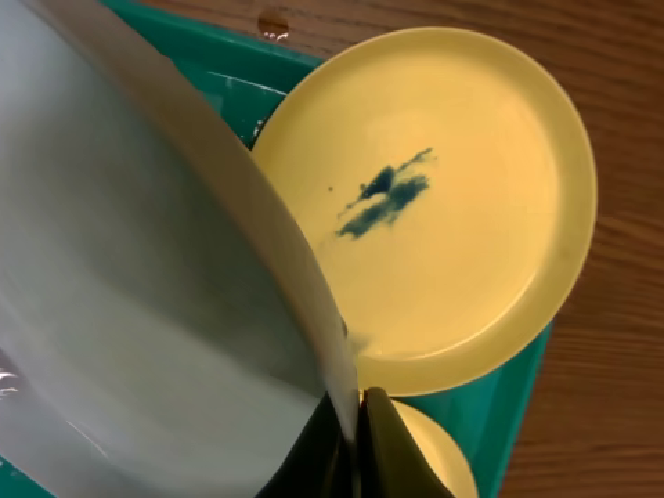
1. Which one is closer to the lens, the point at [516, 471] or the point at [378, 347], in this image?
In this photo, of the point at [516, 471] and the point at [378, 347], the one closer to the camera is the point at [378, 347].
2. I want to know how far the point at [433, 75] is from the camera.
In this image, the depth of the point at [433, 75] is roughly 8.4 inches.
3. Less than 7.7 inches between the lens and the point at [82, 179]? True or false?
True.
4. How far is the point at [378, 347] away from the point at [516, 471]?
The distance separating the point at [378, 347] and the point at [516, 471] is roughly 5.9 inches.
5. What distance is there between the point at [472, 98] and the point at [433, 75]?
The point at [472, 98] and the point at [433, 75] sit about 0.9 inches from each other.
